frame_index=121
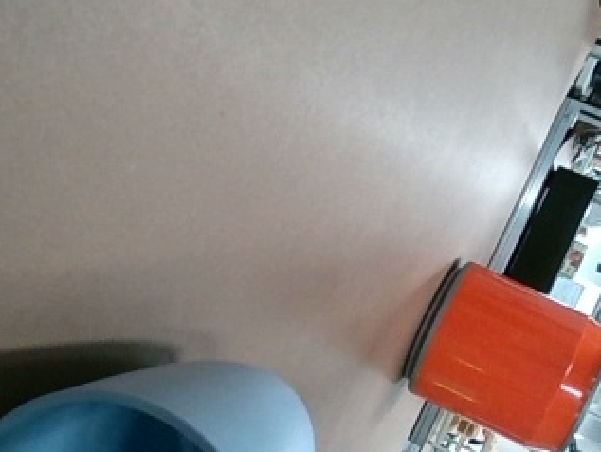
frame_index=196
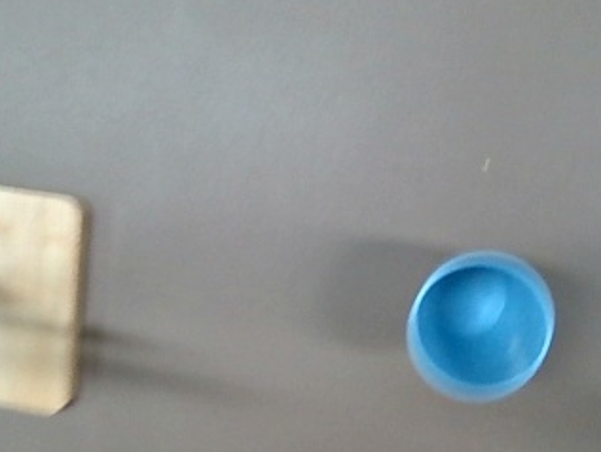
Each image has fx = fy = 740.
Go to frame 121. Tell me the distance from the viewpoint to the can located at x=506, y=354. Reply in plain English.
81.1 cm.
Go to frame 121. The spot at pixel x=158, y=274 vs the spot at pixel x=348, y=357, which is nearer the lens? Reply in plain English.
The spot at pixel x=158, y=274 is the nearer one.
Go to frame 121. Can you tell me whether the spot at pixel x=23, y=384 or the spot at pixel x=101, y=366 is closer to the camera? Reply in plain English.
The spot at pixel x=23, y=384, by the look of it.
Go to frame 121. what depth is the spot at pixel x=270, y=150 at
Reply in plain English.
Depth: 26.4 cm.
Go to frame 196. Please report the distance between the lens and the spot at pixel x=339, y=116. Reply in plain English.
Approximately 51.0 cm.
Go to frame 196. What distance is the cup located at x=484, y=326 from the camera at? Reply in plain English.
Roughly 49.7 cm.
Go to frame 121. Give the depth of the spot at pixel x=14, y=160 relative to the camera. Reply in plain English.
The spot at pixel x=14, y=160 sits about 15.3 cm away.
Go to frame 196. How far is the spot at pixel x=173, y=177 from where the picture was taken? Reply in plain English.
Close to 53.0 cm.
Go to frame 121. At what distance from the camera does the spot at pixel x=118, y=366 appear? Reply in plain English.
Maybe 22.5 cm.
